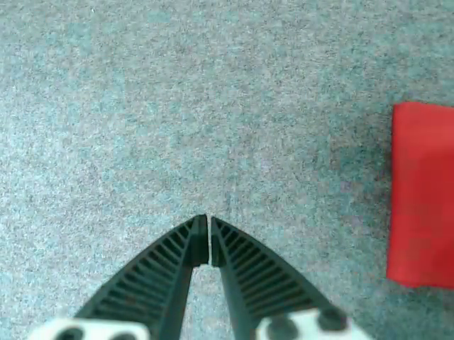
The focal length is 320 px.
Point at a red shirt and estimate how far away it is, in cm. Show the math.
Pixel: (421, 198)
Opposite edges: (420, 103), (420, 286)
Apparent span = 286 - 103 = 183 px
Physical span: about 15.0 cm
Distance from the camera = focal length * physical span / apparent span = 320 * 15.0 / 183 = 26.2 cm
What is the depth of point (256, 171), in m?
0.308
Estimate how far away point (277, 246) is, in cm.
29.2
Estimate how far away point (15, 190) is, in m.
0.360
